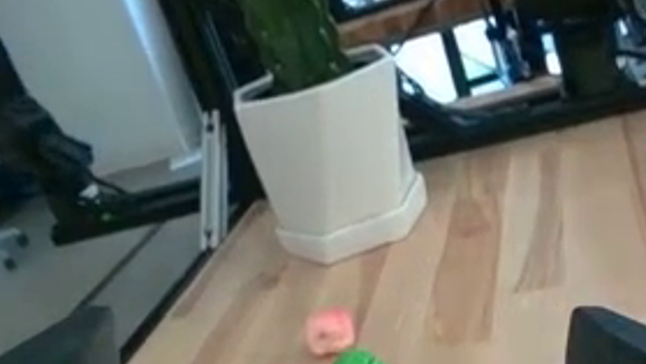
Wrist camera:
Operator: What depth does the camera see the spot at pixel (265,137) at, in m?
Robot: 0.585 meters
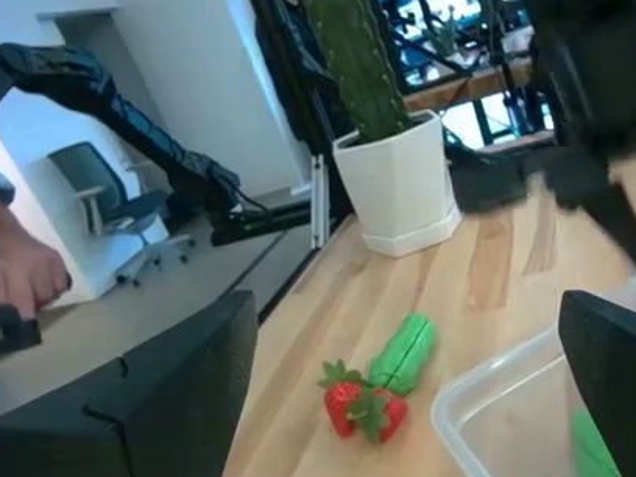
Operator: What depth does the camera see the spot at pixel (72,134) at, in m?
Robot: 3.901 meters
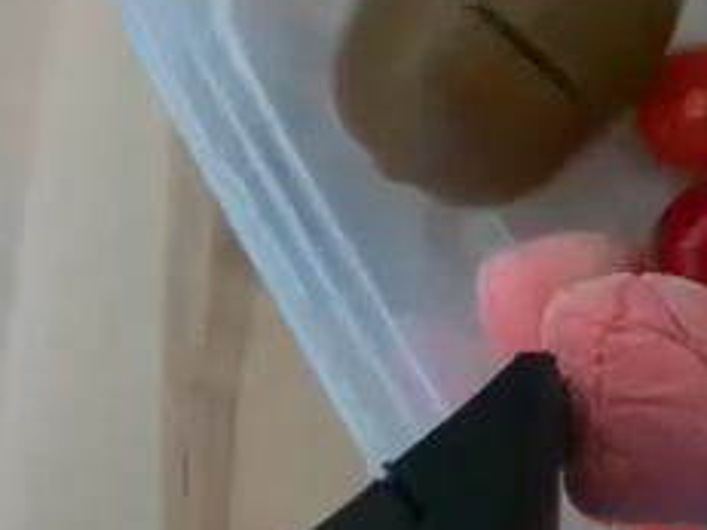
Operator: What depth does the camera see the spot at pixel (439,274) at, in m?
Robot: 0.201 meters
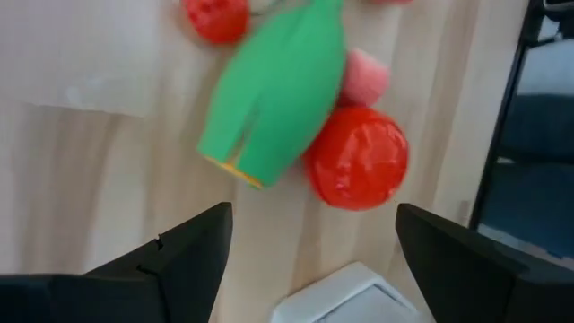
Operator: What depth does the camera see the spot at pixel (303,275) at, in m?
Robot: 0.187 meters
